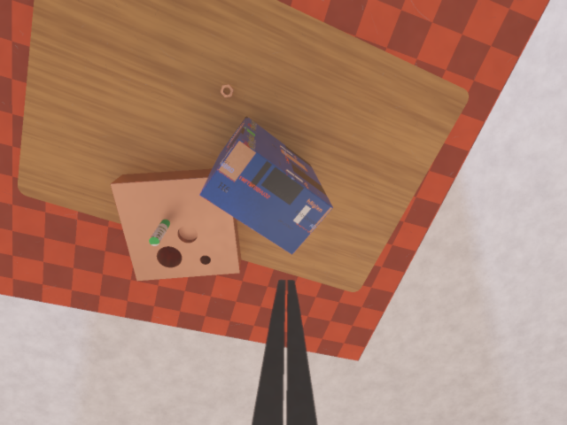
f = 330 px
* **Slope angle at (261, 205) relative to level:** 0 deg
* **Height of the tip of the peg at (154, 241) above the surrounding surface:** 5 cm
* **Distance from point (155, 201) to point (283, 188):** 19 cm
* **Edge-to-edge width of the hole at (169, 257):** 3 cm
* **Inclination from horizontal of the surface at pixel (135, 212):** 0 deg
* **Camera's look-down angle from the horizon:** 66 deg
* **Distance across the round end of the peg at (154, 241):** 1 cm
